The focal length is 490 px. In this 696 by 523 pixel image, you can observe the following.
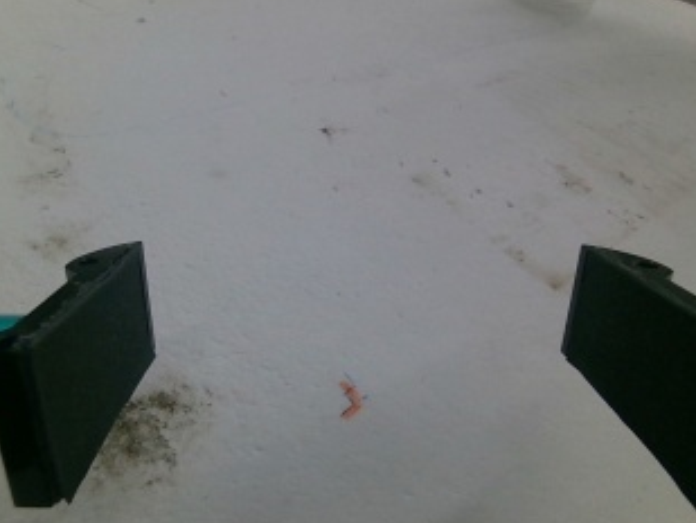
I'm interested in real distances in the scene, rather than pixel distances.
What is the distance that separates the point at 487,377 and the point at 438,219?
7.4 cm

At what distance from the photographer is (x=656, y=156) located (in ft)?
0.91

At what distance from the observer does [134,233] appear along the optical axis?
16.1cm

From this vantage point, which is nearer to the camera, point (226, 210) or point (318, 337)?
point (318, 337)

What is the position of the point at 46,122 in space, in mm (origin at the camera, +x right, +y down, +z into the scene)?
(-131, -60, 201)

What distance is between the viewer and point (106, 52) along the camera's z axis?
26.2cm

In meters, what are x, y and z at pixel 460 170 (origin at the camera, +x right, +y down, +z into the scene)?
(0.052, -0.042, 0.230)

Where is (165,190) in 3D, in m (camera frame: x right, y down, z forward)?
(-0.070, -0.027, 0.181)

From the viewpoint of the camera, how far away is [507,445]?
0.13m

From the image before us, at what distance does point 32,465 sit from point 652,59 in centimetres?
49.9

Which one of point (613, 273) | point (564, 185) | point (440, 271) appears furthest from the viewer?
point (564, 185)

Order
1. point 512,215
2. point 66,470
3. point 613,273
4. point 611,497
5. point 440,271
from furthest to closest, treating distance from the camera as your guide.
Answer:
point 512,215
point 440,271
point 611,497
point 613,273
point 66,470

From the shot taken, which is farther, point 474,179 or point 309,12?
point 309,12

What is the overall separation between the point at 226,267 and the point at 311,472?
0.07 m

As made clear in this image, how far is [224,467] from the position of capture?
110mm

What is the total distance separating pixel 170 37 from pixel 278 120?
11.7 cm

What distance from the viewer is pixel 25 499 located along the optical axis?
2.41 inches

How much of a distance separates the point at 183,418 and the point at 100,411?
4.5 centimetres

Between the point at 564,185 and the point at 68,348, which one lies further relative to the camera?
the point at 564,185

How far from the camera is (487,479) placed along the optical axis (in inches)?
4.74

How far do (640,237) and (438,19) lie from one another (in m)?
0.28

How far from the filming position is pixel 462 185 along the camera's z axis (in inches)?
8.66

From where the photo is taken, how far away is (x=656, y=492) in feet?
0.41
